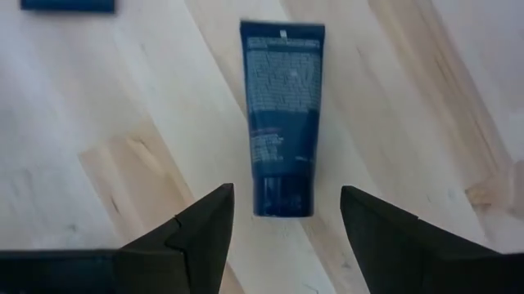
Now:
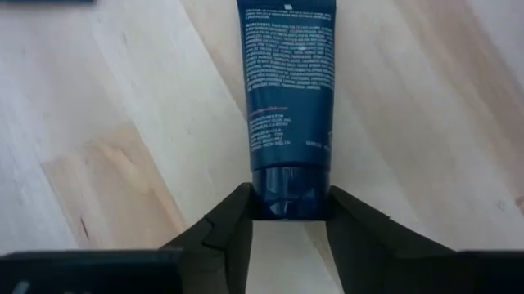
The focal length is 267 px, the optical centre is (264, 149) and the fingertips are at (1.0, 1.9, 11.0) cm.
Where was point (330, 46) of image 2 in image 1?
[318, 72]
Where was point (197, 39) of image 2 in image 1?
[206, 49]
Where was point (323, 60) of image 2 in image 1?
[312, 84]
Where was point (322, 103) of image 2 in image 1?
[309, 123]
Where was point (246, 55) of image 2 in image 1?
[247, 79]
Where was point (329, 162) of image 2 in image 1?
[314, 172]
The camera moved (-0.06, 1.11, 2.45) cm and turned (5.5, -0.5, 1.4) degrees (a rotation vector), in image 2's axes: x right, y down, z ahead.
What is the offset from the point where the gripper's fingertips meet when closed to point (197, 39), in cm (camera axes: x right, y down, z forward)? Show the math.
Match in image 1: (206, 49)
Lens distortion: small
Corrected for the turn = (206, 49) rotated by (-5.5, 0.5, -1.4) degrees = (208, 79)
Parallax in y = 79 - 39 = 40 px
Pixels from centre = 79 - 149 = -70 px
Depth = (focal length * move down - pixels from centre * move ahead) / parallax = (267 * 1.11 - (-70) * 2.45) / 40 = (296.37 - (-171.5)) / 40 = 467.87 / 40 = 11.7 cm
Right of the camera = (x - centre x) * depth / focal length = (197 - 264) * 11.7 / 267 = -2.9 cm
Down from the camera = (y - centre y) * depth / focal length = (39 - 149) * 11.7 / 267 = -4.8 cm
From the fingertips = (right, down, depth) - fingertips = (-2.9, -4.8, 11.7) - (1.0, 1.9, 11.0) = (-3.9, -6.7, 0.7) cm
Between the fingers? no
